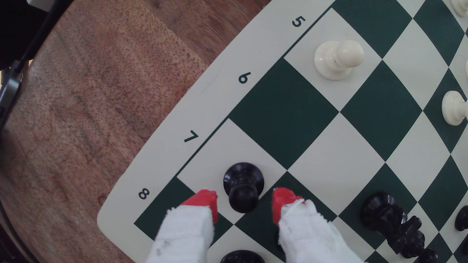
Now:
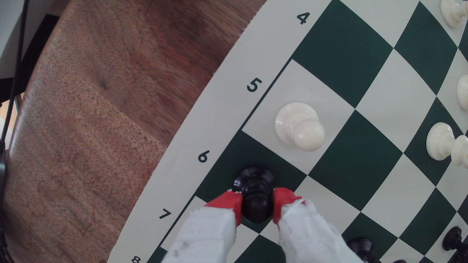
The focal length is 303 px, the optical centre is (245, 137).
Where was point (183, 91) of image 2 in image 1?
[234, 17]
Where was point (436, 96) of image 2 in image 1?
[448, 67]
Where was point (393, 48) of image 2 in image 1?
[412, 18]
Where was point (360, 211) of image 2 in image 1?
[385, 162]
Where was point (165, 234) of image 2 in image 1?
[185, 163]
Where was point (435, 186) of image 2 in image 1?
[450, 153]
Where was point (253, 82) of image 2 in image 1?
[298, 19]
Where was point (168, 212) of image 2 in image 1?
[195, 135]
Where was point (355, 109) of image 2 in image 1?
[382, 59]
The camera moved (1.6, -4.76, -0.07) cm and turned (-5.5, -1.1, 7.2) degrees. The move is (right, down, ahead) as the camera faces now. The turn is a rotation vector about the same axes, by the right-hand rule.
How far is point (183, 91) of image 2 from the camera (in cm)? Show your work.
Same point in image 1: (234, 17)
Lens distortion: too large to triangulate
Depth ≈ 12.5 cm
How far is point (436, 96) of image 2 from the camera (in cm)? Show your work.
Same point in image 1: (448, 67)
Lens distortion: too large to triangulate
Depth ≈ 12.6 cm
